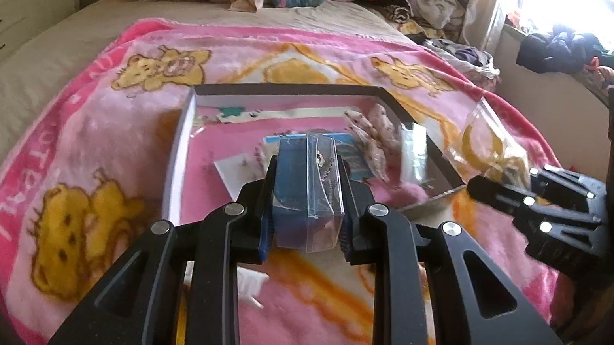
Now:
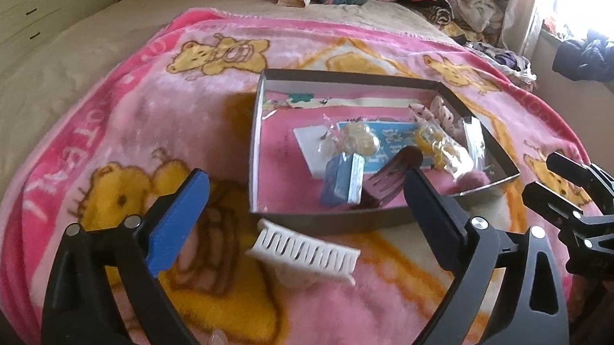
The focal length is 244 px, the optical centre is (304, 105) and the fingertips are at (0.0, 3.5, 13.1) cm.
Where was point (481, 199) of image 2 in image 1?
[421, 214]
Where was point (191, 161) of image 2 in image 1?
[124, 181]
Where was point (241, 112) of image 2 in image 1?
[170, 130]
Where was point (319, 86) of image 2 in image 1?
[251, 99]
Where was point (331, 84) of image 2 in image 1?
[264, 96]
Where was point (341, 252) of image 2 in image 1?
[245, 275]
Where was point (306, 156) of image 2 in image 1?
[229, 174]
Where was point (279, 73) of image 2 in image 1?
[210, 88]
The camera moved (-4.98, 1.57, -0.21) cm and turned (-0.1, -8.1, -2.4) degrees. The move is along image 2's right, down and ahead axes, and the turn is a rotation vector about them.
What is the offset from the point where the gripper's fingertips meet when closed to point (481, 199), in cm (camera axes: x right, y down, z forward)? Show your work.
Match in image 1: (421, 214)
Lens distortion: too large to triangulate
Estimated depth ≈ 19.4 cm
Right of the camera ≈ 18.8 cm
Down from the camera ≈ 10.0 cm
Offset = (right, down, depth) - fingertips = (18.8, 10.0, 19.4) - (0.0, 3.5, 13.1) = (18.8, 6.5, 6.3) cm
Between the fingers? no
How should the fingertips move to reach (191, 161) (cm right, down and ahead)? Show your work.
Match in image 1: (124, 181)
Lens distortion: too large to triangulate
Estimated depth ≈ 22.5 cm
Right of the camera ≈ -11.4 cm
Down from the camera ≈ 5.8 cm
Offset = (right, down, depth) - fingertips = (-11.4, 5.8, 22.5) - (0.0, 3.5, 13.1) = (-11.4, 2.3, 9.4) cm
Between the fingers? no
